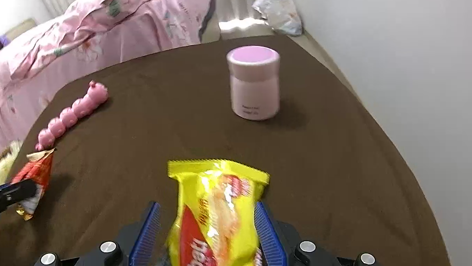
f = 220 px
Please work out how wide the pink lidded cylinder at (254, 85) is.
approximately 0.051 meters
Need the closer of the yellow wafer wrapper at (219, 245) and the pink lidded cylinder at (254, 85) to the camera.
the yellow wafer wrapper
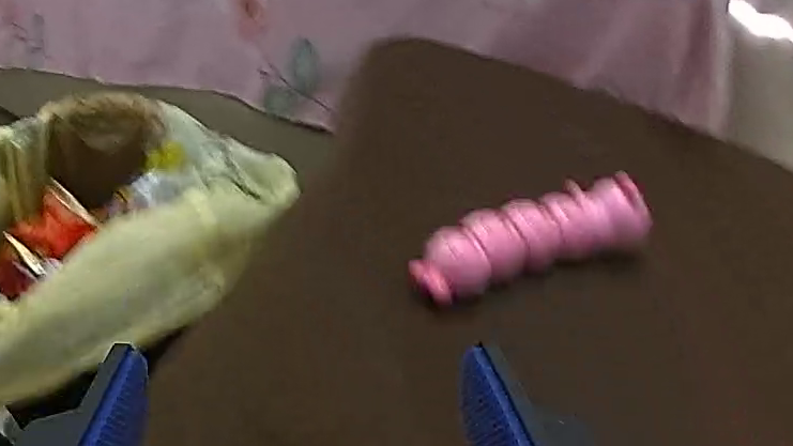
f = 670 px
Please work out how wide the pink ribbed toy at (529, 239) is.
approximately 0.040 meters
